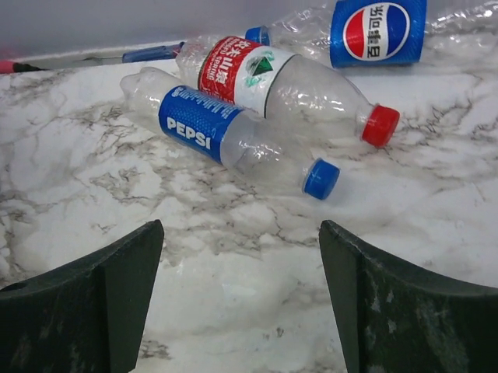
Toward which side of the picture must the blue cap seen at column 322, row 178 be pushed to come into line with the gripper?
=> Left
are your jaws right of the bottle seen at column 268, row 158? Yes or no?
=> No
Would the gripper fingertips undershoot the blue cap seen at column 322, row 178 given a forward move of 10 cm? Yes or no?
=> No
